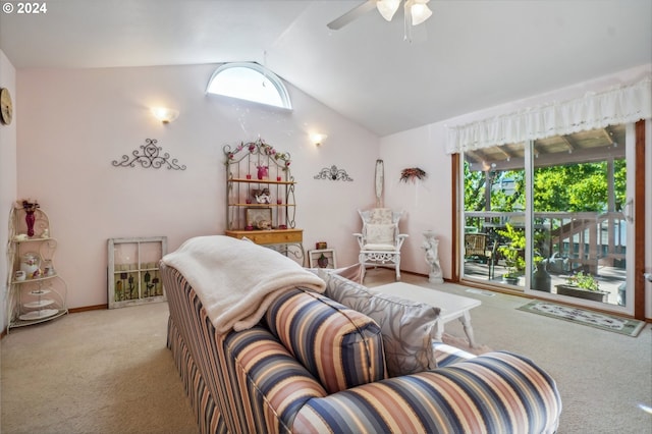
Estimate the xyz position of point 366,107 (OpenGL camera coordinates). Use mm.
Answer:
(576, 1569, -4516)

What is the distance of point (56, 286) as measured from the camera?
3057 millimetres

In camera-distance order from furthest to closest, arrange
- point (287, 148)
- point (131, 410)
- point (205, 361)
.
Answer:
1. point (287, 148)
2. point (131, 410)
3. point (205, 361)

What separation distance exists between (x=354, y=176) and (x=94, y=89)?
3410 millimetres

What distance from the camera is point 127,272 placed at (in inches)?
131

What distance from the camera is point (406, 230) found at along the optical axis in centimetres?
489

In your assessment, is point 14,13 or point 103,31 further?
point 103,31

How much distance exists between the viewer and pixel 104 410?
159cm

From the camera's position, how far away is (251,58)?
155 inches

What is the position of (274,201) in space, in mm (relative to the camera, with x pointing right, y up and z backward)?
(-701, 215, -4297)

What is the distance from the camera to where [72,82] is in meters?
3.09

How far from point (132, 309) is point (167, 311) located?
0.42 meters

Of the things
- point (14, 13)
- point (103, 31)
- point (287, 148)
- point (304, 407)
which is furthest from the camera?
point (287, 148)

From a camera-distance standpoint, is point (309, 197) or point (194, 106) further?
point (309, 197)

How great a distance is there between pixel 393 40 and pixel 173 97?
2.50m

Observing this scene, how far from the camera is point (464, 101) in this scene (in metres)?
3.85

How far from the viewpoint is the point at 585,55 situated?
9.16ft

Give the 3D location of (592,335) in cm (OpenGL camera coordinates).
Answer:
(209, -93, -247)

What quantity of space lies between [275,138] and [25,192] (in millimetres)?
2632

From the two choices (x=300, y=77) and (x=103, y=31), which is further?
(x=300, y=77)

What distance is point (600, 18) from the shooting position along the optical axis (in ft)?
7.96

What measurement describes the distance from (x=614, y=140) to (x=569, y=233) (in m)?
0.99

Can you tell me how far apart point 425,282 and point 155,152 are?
12.2 feet
